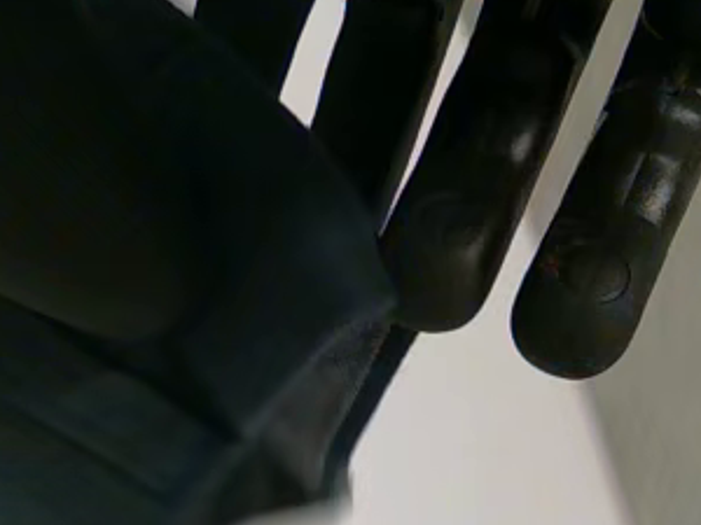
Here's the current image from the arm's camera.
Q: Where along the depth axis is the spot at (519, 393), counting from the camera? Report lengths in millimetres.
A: 583 mm
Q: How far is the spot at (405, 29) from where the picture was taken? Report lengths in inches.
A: 5.9 in
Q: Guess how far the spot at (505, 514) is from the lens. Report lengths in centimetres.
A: 53.3 cm
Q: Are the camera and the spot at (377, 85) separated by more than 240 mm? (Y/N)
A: N
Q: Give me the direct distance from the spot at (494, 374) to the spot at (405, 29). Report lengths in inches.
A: 17.1 in
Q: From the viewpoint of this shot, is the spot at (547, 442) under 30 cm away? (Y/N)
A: N
